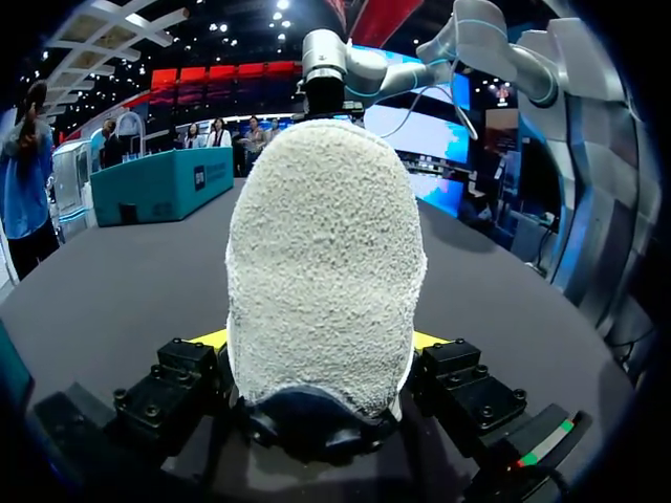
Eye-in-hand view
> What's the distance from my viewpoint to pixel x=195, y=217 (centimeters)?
38.5
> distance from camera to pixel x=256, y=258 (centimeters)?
6.1
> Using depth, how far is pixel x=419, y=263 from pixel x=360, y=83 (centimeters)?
53.9
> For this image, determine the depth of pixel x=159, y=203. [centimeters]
33.9
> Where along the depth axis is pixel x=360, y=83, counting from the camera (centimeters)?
41.6
